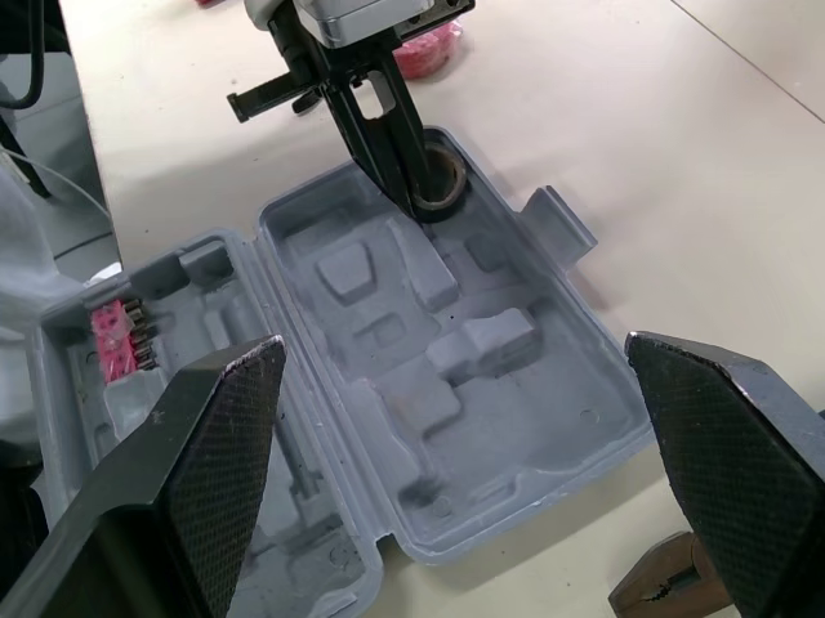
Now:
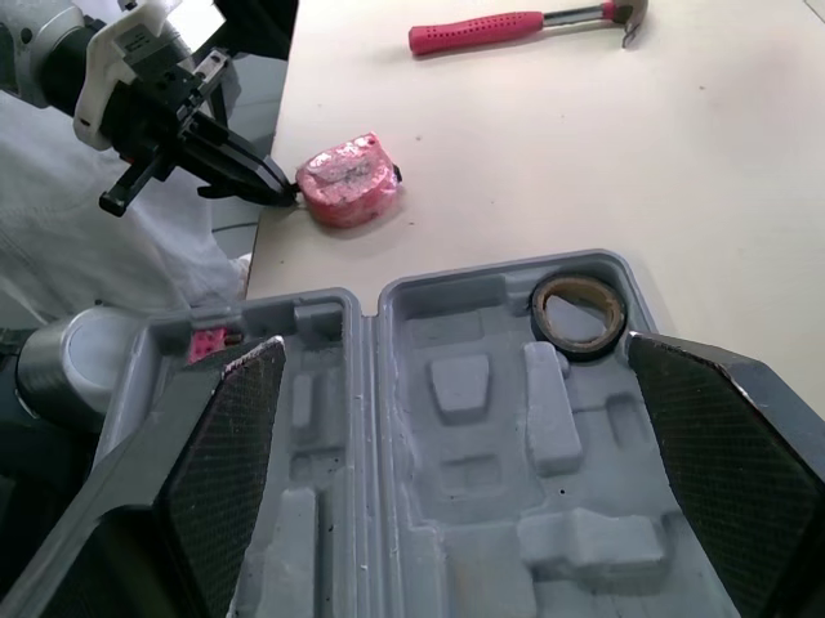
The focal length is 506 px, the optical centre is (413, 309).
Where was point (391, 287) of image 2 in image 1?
[260, 212]
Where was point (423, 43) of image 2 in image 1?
out of view
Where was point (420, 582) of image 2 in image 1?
[368, 419]
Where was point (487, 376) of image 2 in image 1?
[367, 256]
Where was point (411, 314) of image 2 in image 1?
[286, 232]
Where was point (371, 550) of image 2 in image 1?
[321, 411]
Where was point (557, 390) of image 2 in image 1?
[425, 246]
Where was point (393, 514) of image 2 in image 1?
[328, 381]
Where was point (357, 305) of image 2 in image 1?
[236, 235]
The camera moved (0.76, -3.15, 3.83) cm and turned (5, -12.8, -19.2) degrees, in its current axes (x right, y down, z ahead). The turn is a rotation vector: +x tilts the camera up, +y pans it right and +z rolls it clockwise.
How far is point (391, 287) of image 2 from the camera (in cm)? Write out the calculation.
Same point in image 1: (260, 212)
Lens distortion: small
Without the rotation = (260, 212) rotated by (-5, 12.8, 19.2) degrees = (408, 235)
Parallax in y = 235 - 287 = -52 px
Pixels from centre = 235 - 309 = -74 px
Depth = (focal length * move down - pixels from centre * move ahead) / parallax = (506 * (-3.15) - (-74) * 3.83) / (-52) = (-1593.9 - (-283.42)) / (-52) = -1310.48 / (-52) = 25.2 cm
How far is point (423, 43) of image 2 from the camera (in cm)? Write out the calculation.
Same point in image 1: out of view, so can't triangulate
Depth by eye: about 38.4 cm
